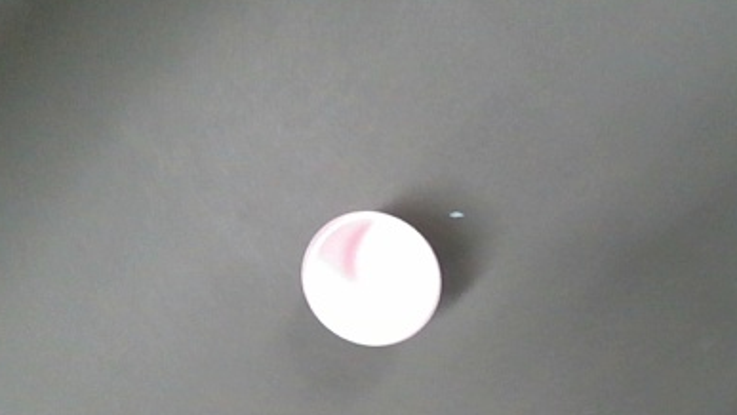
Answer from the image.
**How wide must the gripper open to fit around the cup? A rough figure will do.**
3 in.

